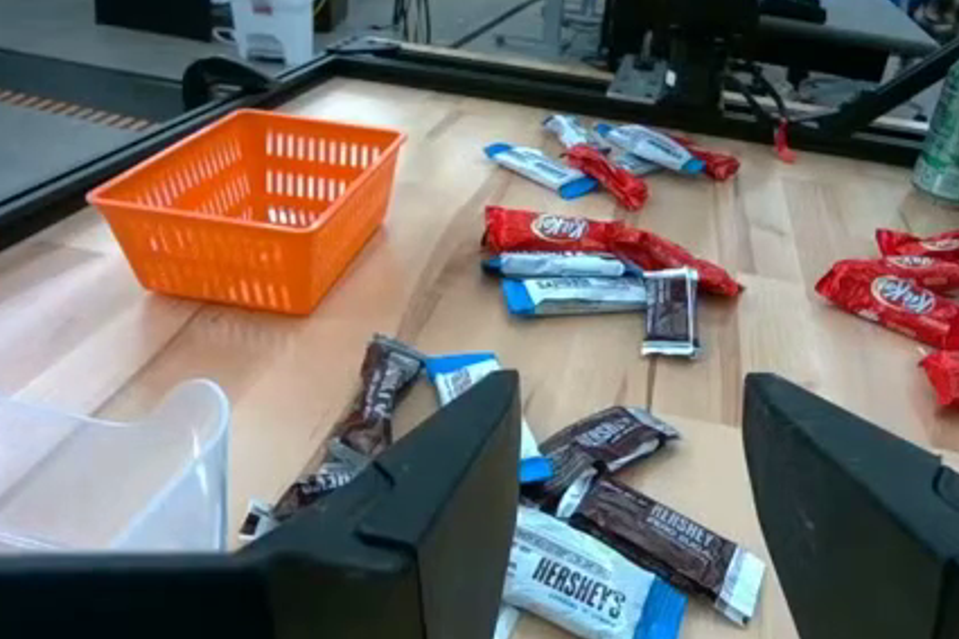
How should I move — left/right, up/down — so the gripper aims at the dark brown candy bar at pixel (660, 538)? Roughly is fine.
Answer: 1 inch right / 5 inches down
find the forward offset of the dark brown candy bar at pixel (660, 538) from the fingertips along the approach axis
Roughly is fine.
Answer: 5 inches
